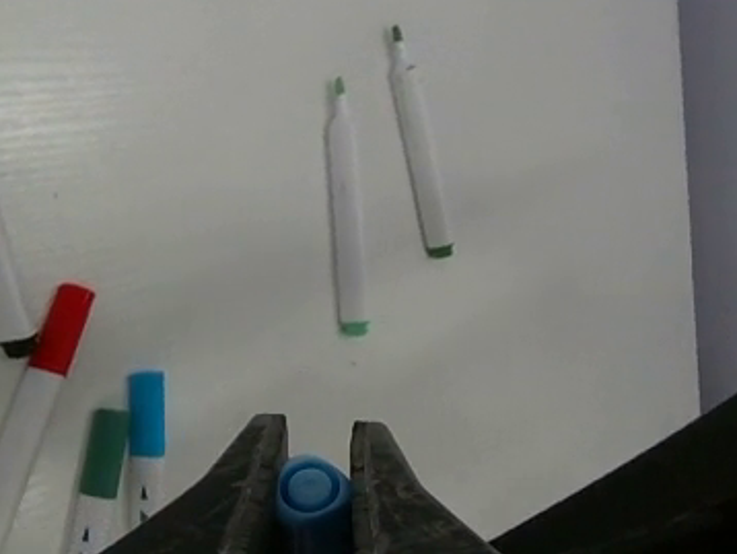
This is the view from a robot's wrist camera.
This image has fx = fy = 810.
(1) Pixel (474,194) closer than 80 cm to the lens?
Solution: yes
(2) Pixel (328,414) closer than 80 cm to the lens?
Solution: yes
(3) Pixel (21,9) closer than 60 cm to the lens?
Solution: yes
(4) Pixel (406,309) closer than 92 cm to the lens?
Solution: yes
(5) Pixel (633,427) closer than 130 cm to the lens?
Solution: yes
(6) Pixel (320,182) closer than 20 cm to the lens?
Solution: no
